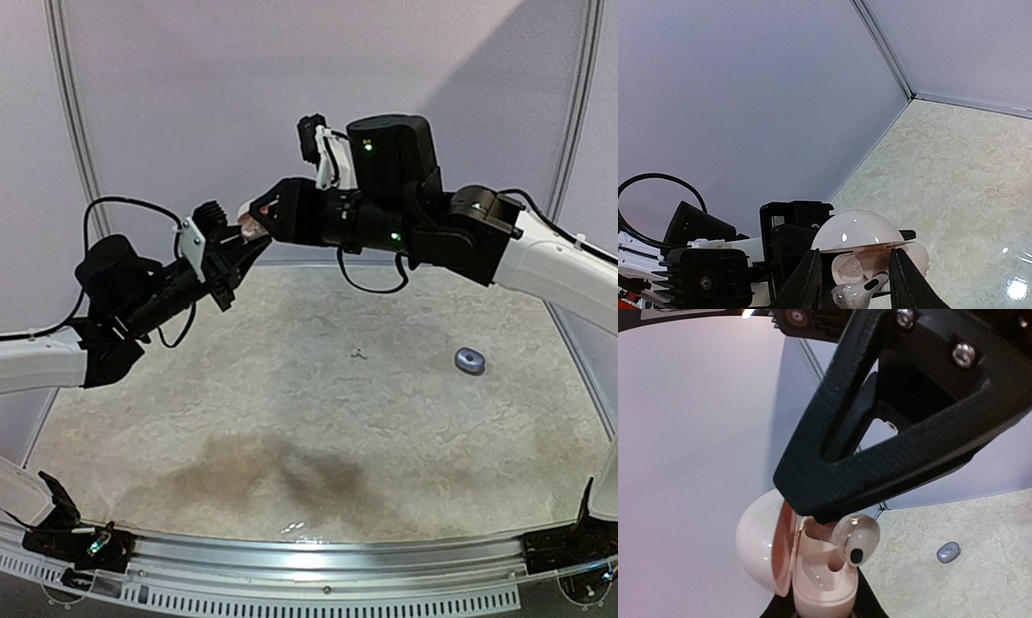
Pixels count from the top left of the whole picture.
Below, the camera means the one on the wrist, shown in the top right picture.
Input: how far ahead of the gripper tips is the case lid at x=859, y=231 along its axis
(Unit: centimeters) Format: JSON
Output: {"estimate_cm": 1.1}
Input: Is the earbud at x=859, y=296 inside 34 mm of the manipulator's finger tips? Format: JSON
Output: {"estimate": true}
